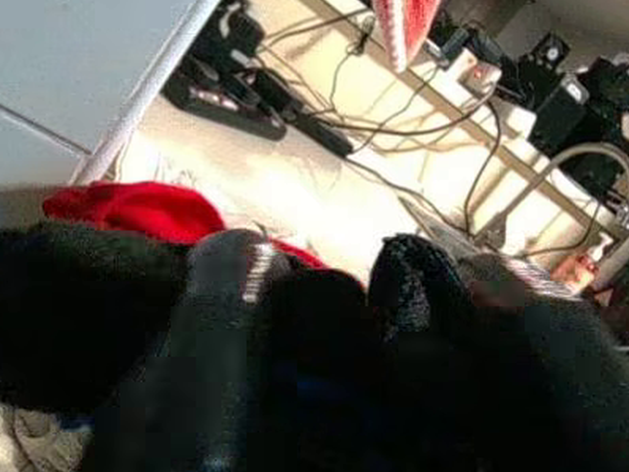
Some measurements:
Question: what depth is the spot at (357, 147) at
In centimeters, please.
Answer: 128.1 centimeters.

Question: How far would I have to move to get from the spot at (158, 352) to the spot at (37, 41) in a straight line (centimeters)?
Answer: 24.8 centimeters

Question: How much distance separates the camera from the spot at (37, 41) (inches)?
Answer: About 10.7 inches from the camera.

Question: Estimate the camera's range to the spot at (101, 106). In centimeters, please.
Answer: Maybe 29.9 centimeters.

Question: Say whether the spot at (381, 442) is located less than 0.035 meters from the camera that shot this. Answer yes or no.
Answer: No.

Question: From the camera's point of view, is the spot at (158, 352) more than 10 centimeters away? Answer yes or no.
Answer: No.

